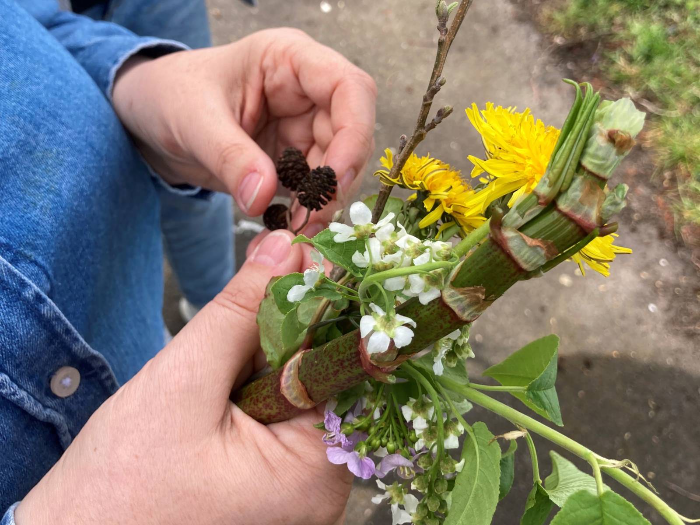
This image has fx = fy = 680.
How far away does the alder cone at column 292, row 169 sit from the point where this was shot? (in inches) Approximately 8.8 inches.
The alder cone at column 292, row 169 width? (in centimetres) Approximately 1.1 centimetres.
